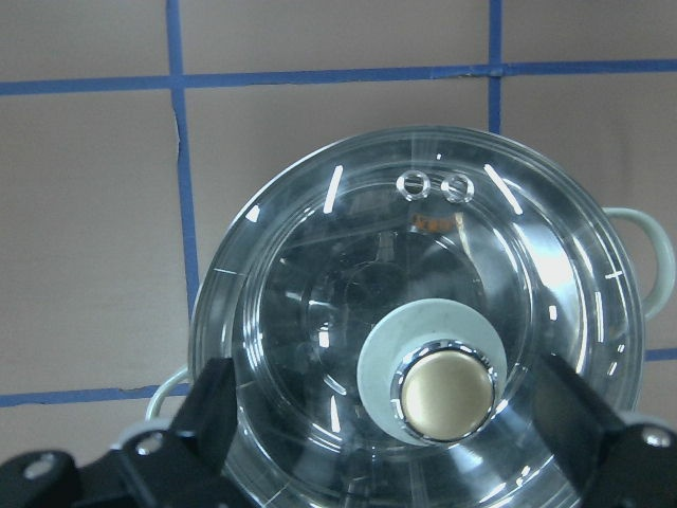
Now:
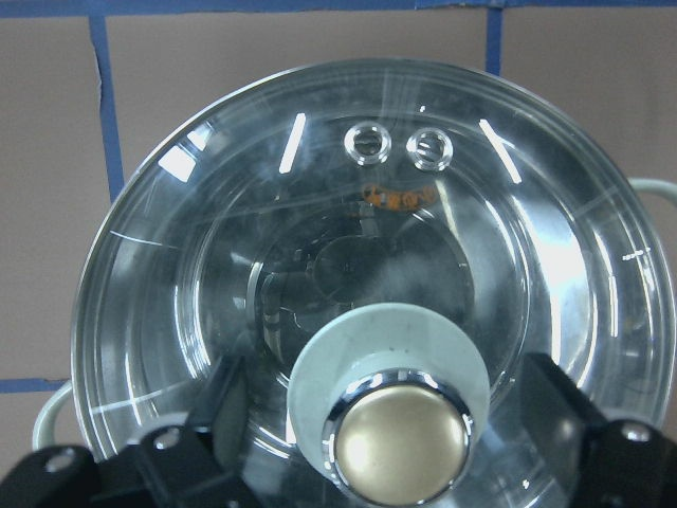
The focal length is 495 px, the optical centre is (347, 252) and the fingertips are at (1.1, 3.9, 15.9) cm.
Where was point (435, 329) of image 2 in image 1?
[465, 317]
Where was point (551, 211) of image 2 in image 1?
[547, 235]
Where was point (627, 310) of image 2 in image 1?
[611, 321]
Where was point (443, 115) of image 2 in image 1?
[462, 164]
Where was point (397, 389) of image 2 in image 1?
[441, 354]
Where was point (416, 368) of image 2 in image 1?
[453, 339]
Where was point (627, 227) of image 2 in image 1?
[608, 251]
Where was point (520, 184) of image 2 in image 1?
[521, 215]
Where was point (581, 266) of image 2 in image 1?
[572, 281]
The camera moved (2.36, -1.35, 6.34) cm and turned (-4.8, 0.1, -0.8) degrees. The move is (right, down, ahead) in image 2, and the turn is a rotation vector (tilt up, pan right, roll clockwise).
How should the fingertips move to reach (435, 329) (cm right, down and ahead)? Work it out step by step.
In image 1: (465, 317)
Lens distortion: small
Without the rotation = (465, 317) rotated by (4.8, -0.1, 0.8) degrees = (463, 277)
Disparity in y = 277 - 329 = -52 px
Pixels from centre = 277 - 252 = 25 px
Depth = (focal length * move down - pixels from centre * move ahead) / disparity = (495 * (-1.35) - 25 * 6.34) / (-52) = (-668.25 - 158.5) / (-52) = -826.75 / (-52) = 15.9 cm
Right of the camera = (x - centre x) * depth / focal length = (435 - 347) * 15.9 / 495 = 2.8 cm
Down from the camera = (y - centre y) * depth / focal length = (329 - 252) * 15.9 / 495 = 2.5 cm
From the fingertips = (right, down, depth) - fingertips = (2.8, 2.5, 15.9) - (1.1, 3.9, 15.9) = (1.7, -1.4, 0.0) cm
Between the fingers? maybe
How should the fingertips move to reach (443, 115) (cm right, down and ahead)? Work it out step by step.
In image 1: (462, 164)
Lens distortion: small
Without the rotation = (462, 164) rotated by (4.8, -0.1, 0.8) degrees = (465, 122)
Disparity in x = 465 - 443 = 22 px
Pixels from centre = 465 - 347 = 118 px
Depth = (focal length * move right - pixels from centre * move ahead) / disparity = (495 * 2.36 - 118 * 6.34) / 22 = (1168.2 - 748.12) / 22 = 420.08 / 22 = 19.1 cm
Right of the camera = (x - centre x) * depth / focal length = (443 - 347) * 19.1 / 495 = 3.7 cm
Down from the camera = (y - centre y) * depth / focal length = (115 - 252) * 19.1 / 495 = -5.3 cm
From the fingertips = (right, down, depth) - fingertips = (3.7, -5.3, 19.1) - (1.1, 3.9, 15.9) = (2.6, -9.2, 3.2) cm
Between the fingers? no
